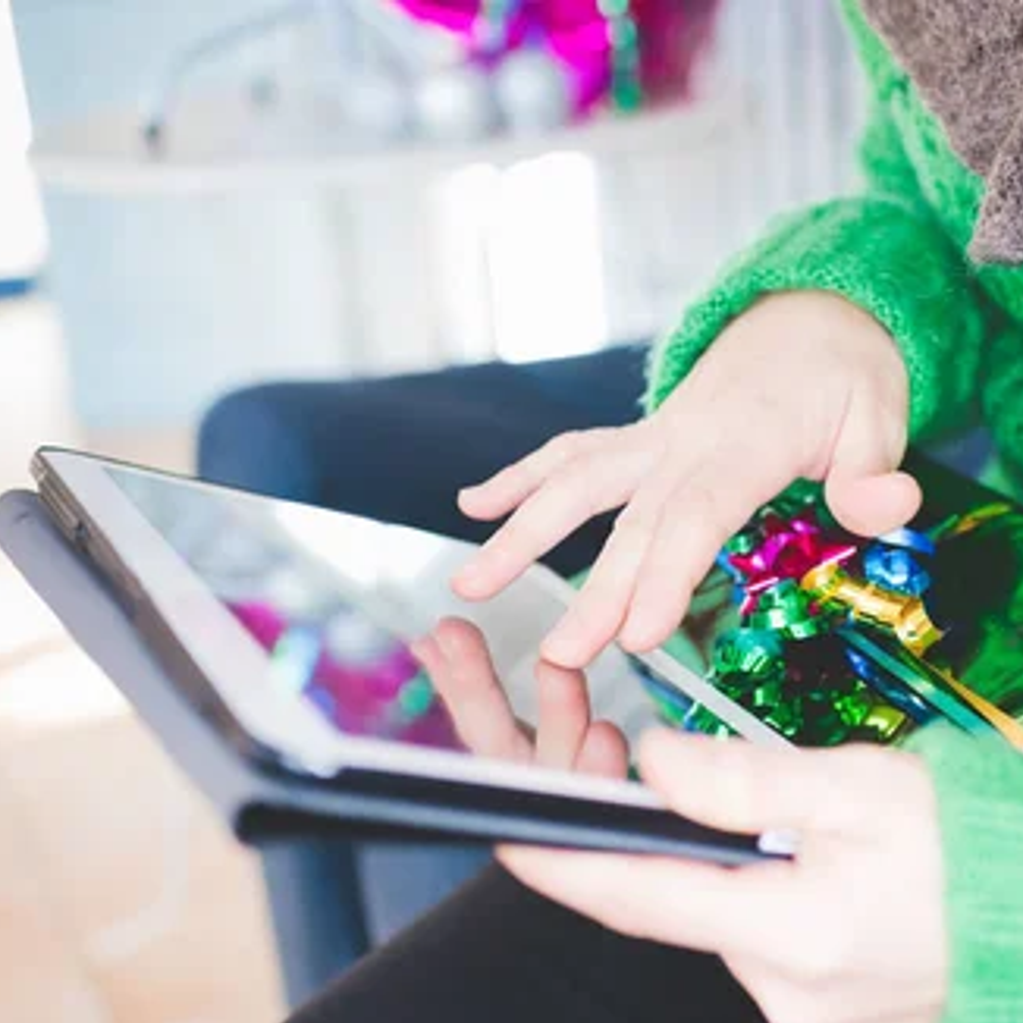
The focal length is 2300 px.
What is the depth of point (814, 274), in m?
0.862
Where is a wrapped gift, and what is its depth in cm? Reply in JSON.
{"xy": [949, 626], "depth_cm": 77.1}
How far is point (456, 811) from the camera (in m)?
0.589
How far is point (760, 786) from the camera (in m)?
0.642
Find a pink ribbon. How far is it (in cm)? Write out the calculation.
Position in the image: (786, 553)
Edge pixels: (735, 569), (845, 541)
Span in the image = √((845 - 735)² + (569 - 541)²) = 114 px
True span ≈ 4.0 cm
Distance from the camera = focal length · true span / span in the image = 2300 · 4.0 / 114 = 80.7 cm
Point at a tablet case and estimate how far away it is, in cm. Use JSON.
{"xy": [221, 760], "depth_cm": 57.8}
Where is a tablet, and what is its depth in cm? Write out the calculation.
Position in the image: (381, 663)
Edge pixels: (42, 494), (789, 851)
Span in the image = √((789 - 42)² + (851 - 494)²) = 828 px
True span ≈ 25.0 cm
Distance from the camera = focal length · true span / span in the image = 2300 · 25.0 / 828 = 69.4 cm
